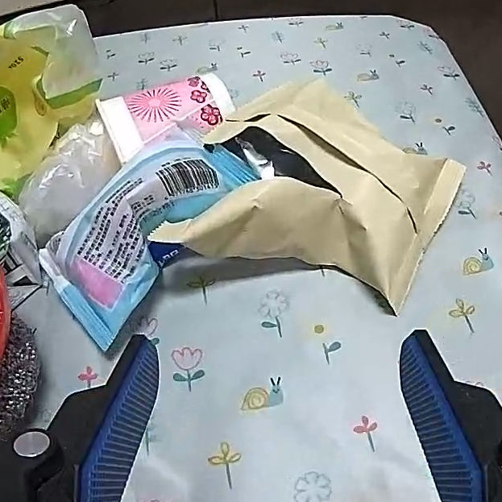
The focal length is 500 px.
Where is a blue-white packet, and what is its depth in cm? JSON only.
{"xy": [99, 266], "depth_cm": 23.3}
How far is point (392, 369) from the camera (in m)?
0.226
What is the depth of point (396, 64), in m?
0.408
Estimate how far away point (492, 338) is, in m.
0.231
